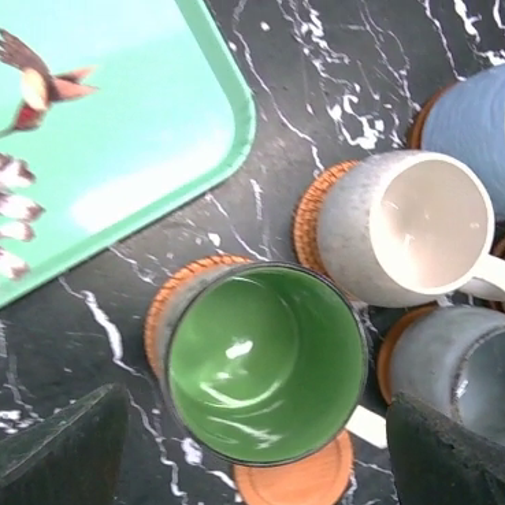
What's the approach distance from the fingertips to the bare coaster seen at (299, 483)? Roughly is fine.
Estimated 0.08 m.
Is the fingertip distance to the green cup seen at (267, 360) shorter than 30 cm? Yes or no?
Yes.
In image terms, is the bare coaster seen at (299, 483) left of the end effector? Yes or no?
No.
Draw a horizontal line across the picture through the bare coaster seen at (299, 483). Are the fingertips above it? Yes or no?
Yes.
